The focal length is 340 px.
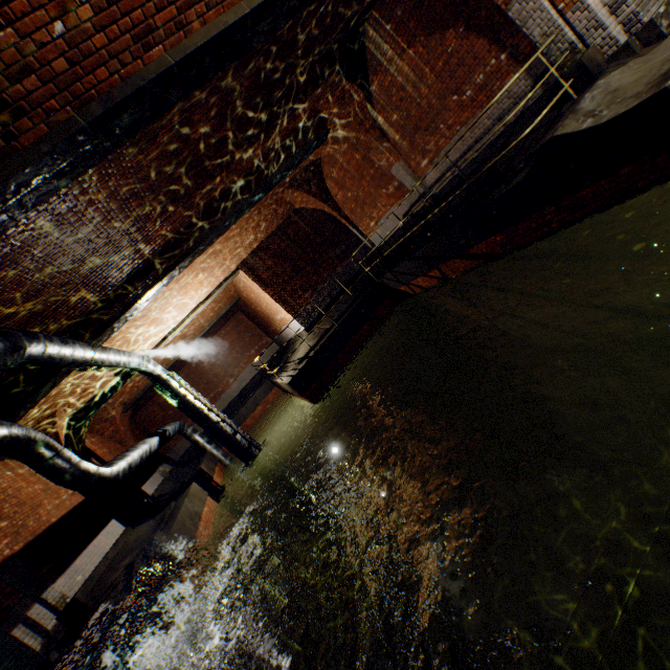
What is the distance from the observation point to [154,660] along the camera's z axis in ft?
17.1

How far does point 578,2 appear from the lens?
549 centimetres

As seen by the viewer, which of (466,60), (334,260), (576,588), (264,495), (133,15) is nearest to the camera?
(133,15)

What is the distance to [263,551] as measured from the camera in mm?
11461

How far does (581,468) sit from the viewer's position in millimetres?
6992

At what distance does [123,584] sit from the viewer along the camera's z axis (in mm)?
7055

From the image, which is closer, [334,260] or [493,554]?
[493,554]

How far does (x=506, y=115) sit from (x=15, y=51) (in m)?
8.50

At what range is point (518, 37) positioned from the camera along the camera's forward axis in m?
6.39

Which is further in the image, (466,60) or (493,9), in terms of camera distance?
(466,60)

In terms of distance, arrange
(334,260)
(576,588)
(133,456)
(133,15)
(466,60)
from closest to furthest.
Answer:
(133,15)
(576,588)
(466,60)
(133,456)
(334,260)

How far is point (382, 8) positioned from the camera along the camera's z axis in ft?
24.8

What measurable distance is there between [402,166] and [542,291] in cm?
572

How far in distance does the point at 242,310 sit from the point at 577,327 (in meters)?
18.5

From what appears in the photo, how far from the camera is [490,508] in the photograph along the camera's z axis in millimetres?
8242

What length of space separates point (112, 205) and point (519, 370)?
1065 centimetres

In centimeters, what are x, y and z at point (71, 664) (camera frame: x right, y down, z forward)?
(-494, 618, 629)

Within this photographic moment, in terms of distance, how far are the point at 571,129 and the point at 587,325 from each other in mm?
4460

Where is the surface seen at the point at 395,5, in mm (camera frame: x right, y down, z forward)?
(1323, -7237, 7363)

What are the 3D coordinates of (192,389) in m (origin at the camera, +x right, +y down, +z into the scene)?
(-5.34, 2.05, 12.52)

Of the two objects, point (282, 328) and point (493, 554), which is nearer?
point (493, 554)

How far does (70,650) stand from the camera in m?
6.62

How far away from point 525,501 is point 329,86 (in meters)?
11.1
